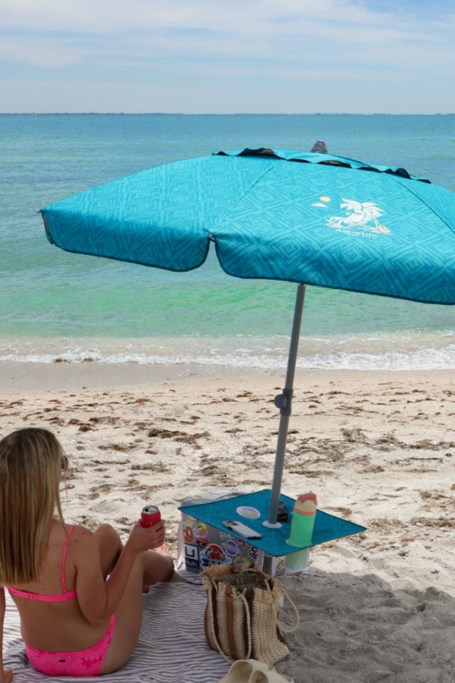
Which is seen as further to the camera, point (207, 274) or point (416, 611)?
point (207, 274)

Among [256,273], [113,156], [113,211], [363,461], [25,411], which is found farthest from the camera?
[113,156]

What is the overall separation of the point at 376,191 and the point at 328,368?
8351mm

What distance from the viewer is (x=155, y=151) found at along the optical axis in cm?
7530

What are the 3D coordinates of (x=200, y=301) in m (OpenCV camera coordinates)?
(-0.52, -0.78, 15.51)

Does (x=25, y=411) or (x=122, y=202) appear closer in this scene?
(x=122, y=202)

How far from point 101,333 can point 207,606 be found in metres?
10.00

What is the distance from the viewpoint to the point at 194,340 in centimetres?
1305

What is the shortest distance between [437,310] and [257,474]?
9.05 m

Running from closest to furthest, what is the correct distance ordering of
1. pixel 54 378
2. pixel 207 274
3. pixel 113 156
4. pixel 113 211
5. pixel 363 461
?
pixel 113 211 < pixel 363 461 < pixel 54 378 < pixel 207 274 < pixel 113 156

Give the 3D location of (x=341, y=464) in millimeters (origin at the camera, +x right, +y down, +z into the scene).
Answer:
(923, 987, 6488)

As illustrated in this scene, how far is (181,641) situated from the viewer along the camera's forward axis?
3.93 meters

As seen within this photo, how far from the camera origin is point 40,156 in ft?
212

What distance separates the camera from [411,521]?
208 inches

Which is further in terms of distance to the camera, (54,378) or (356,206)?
(54,378)

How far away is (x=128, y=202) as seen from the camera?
10.6 ft

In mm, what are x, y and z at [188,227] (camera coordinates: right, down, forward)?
(-141, -415, 2886)

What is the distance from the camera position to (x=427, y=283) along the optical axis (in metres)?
2.70

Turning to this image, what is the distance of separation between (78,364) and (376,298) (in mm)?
6223

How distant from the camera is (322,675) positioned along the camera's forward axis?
3.67 metres

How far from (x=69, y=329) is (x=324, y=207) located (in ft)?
36.6

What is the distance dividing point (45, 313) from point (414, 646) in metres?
11.9

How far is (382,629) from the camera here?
4021 mm
